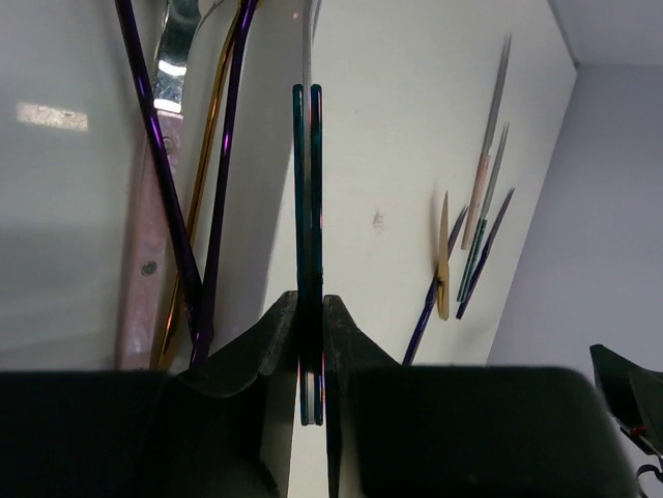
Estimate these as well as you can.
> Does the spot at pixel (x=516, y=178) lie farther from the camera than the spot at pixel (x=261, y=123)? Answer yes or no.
Yes.
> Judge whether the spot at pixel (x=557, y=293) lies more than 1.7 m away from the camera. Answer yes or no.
No.
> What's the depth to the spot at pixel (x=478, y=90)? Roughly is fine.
It's 0.38 m away.
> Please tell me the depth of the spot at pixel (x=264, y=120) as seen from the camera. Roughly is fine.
It's 0.18 m away.
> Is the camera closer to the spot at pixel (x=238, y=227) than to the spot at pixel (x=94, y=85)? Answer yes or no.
No.
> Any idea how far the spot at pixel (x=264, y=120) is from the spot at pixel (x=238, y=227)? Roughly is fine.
About 0.05 m apart.
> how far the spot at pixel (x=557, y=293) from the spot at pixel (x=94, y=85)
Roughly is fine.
Estimated: 0.89 m.
